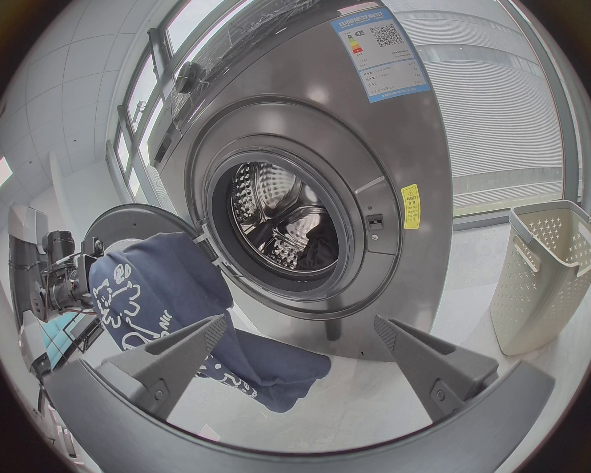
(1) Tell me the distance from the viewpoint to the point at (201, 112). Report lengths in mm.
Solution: 201 mm
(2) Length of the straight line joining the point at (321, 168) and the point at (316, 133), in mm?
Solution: 44 mm
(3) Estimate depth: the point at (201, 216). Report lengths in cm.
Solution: 36.5 cm
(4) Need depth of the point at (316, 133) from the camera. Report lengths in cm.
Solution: 16.9 cm
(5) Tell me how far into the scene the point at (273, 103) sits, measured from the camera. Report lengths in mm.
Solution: 163 mm
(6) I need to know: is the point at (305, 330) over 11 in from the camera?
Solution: yes
